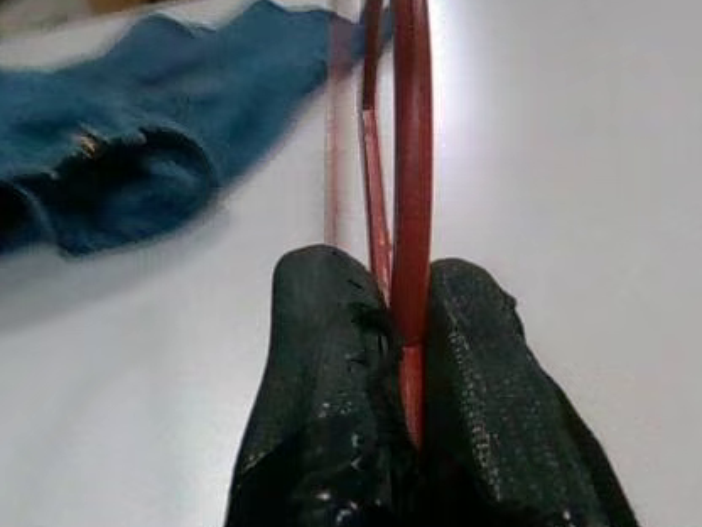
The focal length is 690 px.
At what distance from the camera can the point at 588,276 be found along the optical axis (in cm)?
26.1

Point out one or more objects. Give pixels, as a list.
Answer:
- thin red hanger (405, 76)

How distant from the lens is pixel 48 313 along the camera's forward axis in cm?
30.9

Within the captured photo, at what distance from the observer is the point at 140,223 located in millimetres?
341

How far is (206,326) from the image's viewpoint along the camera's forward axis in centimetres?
28.0

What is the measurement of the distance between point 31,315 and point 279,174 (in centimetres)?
14.1

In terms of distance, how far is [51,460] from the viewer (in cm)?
24.0

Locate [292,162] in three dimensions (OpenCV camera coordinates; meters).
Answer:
(-0.032, -0.056, 0.377)

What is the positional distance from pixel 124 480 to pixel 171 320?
78 millimetres

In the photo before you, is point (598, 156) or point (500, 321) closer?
point (500, 321)

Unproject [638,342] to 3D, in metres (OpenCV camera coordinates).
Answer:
(0.095, 0.026, 0.232)

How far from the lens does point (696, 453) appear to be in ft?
0.64

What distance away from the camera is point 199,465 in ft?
0.74

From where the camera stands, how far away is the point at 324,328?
69mm

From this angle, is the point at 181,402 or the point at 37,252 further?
the point at 37,252

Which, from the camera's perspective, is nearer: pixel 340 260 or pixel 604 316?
pixel 340 260

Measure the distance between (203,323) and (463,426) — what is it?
23.0 centimetres

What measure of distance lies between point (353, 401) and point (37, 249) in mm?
335
